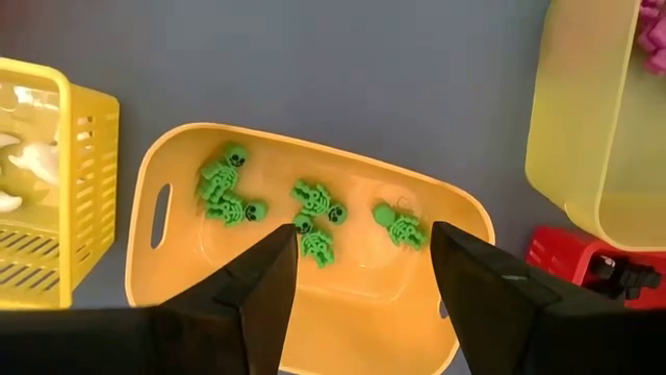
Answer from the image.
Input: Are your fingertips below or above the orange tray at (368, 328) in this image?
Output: The fingertips appear above the orange tray at (368, 328) in the image.
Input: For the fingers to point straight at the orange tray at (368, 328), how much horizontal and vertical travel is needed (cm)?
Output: Aiming the tool tip at the orange tray at (368, 328) without moving forward requires 1.0 cm to the right and 8.6 cm down.
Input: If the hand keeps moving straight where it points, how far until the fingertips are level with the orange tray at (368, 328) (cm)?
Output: Depth-wise, along the approach, the orange tray at (368, 328) lies in front of the fingers by 5.4 cm.
